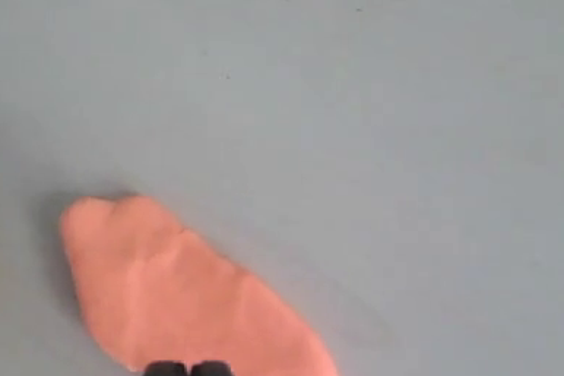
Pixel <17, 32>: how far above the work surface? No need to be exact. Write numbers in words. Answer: Zero centimetres.
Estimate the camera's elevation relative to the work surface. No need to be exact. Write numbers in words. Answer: Nineteen centimetres.
